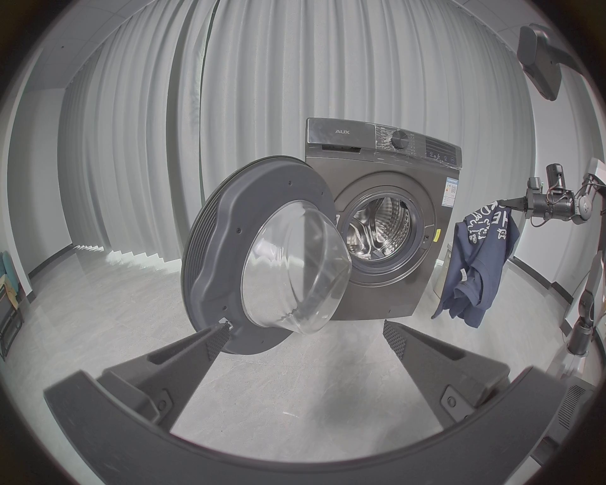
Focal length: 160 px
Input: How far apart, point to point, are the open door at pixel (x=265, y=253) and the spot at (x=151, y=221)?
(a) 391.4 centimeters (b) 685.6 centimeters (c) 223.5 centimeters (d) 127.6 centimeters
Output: d
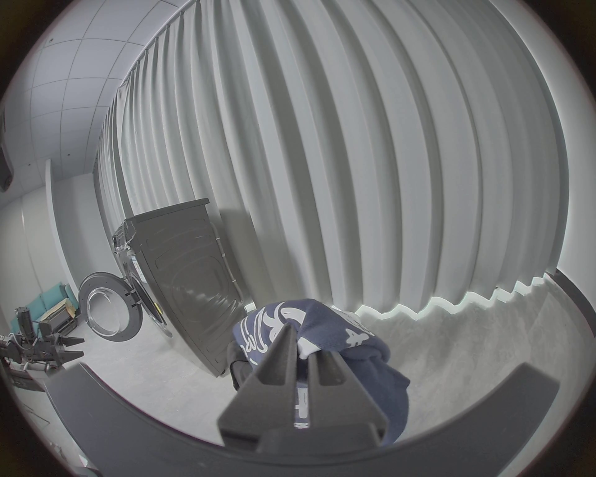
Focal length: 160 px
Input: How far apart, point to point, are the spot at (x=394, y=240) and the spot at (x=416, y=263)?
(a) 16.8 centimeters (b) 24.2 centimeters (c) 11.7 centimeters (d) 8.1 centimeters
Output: a
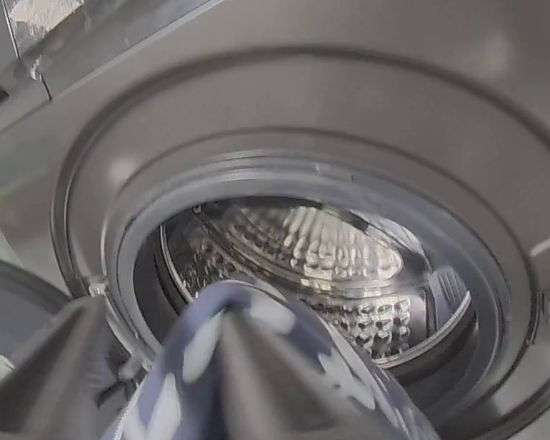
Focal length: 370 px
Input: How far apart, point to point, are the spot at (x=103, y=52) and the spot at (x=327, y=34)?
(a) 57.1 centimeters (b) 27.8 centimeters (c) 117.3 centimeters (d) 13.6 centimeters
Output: d
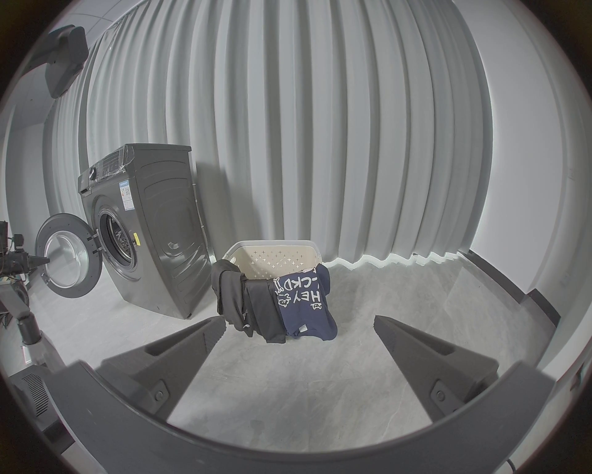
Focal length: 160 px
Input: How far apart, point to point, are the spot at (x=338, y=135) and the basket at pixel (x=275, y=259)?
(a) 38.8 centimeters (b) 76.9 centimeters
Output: b
